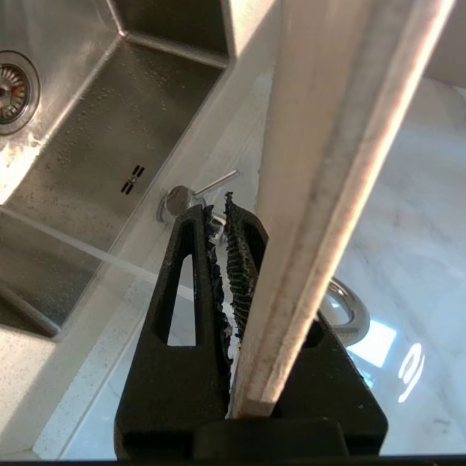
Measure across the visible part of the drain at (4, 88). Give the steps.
Actual size ~ 11.3 cm
Opposite edges: (4, 51), (4, 134)
Apparent size = 134 - 51 = 83 px
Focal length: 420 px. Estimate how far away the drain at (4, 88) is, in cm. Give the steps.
Distance = focal length * actual size / apparent size = 420 * 11.3 / 83 = 57.2 cm
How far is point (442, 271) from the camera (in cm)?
59.0
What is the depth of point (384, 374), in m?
0.56
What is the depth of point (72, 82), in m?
0.68
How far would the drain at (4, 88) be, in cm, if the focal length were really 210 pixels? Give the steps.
Distance = focal length * actual size / apparent size = 210 * 11.3 / 83 = 28.6 cm
